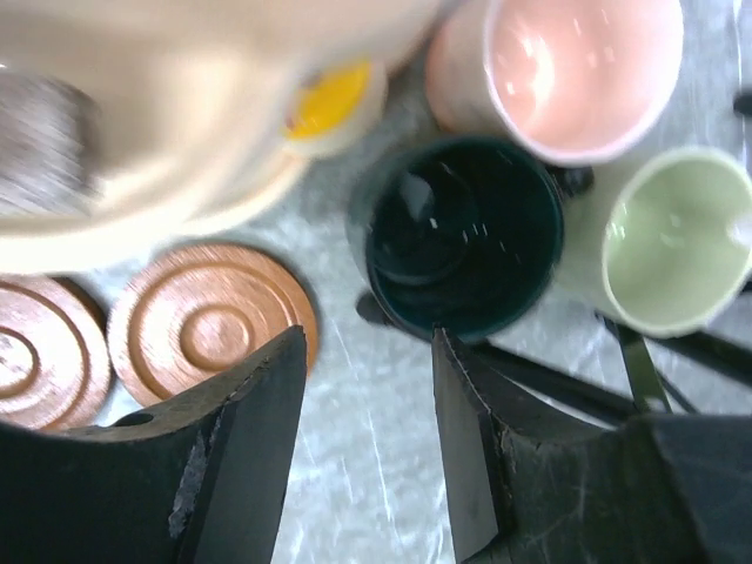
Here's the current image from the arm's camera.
Prompt: Does a leftward translation of the gripper move it toward the brown saucer at 205,304? Answer yes or no.
Response: yes

Prompt: relative to the brown saucer at 205,304, is the dark green mug left or right in the picture?
Response: right

